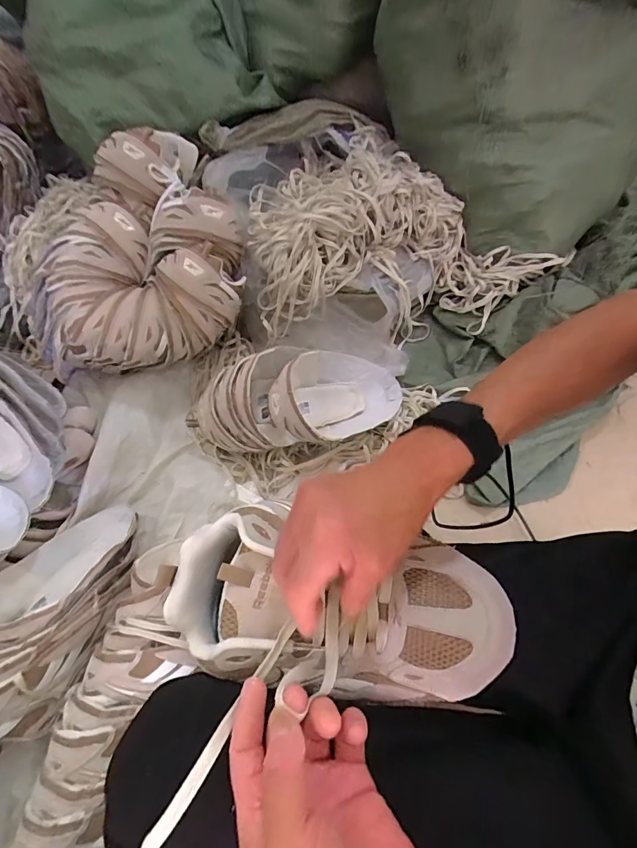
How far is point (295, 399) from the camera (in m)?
0.64
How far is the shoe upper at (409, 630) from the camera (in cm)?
28.1
